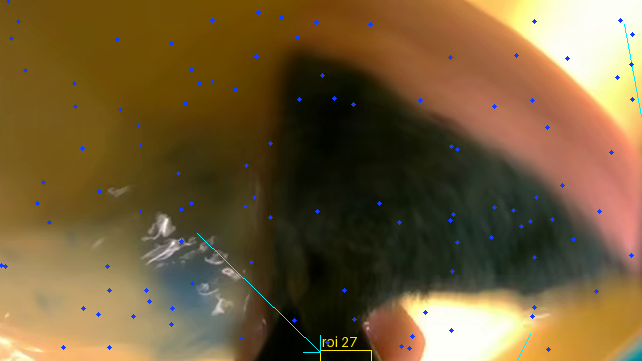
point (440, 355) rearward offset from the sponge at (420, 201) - 3.7 centimetres
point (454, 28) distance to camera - 7.8 centimetres
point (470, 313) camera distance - 12.1 centimetres
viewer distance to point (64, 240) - 8.1 centimetres
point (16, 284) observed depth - 8.3 centimetres
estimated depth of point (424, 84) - 8.2 centimetres
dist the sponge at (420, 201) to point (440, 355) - 6.3 centimetres
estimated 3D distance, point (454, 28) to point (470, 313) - 8.1 centimetres
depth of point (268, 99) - 7.8 centimetres
